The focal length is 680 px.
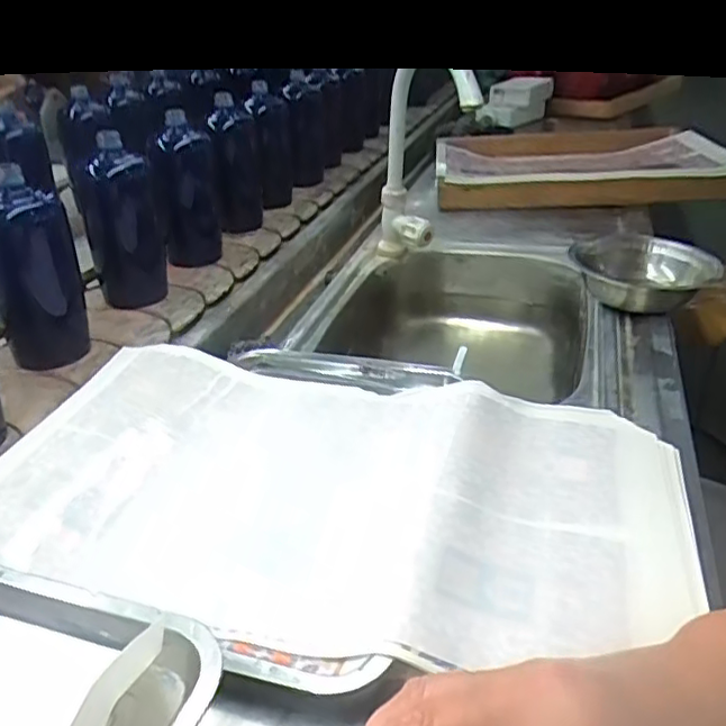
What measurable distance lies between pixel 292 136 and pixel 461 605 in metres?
0.882

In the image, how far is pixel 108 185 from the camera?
0.770m

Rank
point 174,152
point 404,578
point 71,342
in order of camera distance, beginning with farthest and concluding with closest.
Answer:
point 174,152 → point 71,342 → point 404,578

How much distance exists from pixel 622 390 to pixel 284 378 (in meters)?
0.329

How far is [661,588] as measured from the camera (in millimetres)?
429

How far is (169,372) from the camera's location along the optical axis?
0.648 metres

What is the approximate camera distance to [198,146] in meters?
0.895

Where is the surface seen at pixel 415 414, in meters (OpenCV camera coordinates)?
(0.046, 0.045, 0.596)

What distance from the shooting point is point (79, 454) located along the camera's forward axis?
54.0cm

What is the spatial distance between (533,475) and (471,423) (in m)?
0.069

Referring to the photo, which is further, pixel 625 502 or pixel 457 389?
pixel 457 389

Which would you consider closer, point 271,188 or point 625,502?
point 625,502

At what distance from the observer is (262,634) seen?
0.414m

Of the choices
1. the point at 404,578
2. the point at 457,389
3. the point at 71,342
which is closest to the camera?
the point at 404,578

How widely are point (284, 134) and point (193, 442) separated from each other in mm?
690

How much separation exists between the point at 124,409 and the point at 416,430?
25.5 centimetres

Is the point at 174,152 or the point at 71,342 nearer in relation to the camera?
the point at 71,342

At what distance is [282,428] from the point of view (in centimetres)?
59.6

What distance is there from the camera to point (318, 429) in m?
0.590

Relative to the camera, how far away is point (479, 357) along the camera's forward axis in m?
0.979

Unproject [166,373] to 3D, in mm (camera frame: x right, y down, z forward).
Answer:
(-186, 10, 646)

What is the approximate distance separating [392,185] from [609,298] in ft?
1.145

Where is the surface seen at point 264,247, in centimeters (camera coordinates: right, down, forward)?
(-14.0, -16.4, 97.1)
